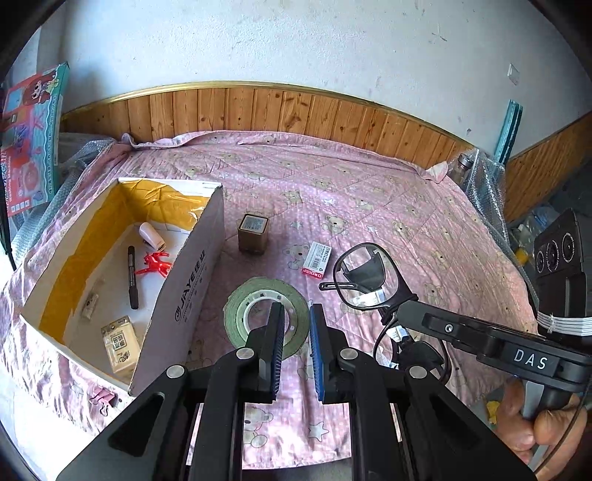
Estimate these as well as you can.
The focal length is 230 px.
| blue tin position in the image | Blue tin not visible |
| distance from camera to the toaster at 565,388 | Can't see any toaster |
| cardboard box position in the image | 192,281 |
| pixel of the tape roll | 237,307 |
